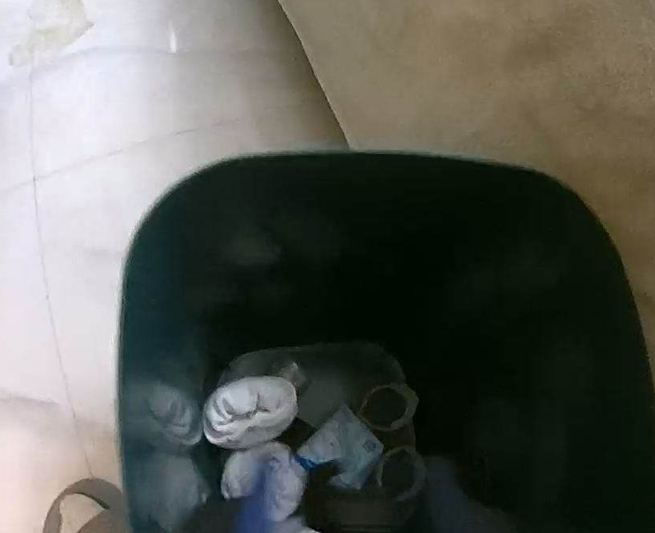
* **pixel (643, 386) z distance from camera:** 0.183 metres
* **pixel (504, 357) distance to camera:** 0.284 metres
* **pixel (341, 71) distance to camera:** 0.400 metres
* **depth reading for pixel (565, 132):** 0.199 metres
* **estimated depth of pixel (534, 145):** 0.218 metres
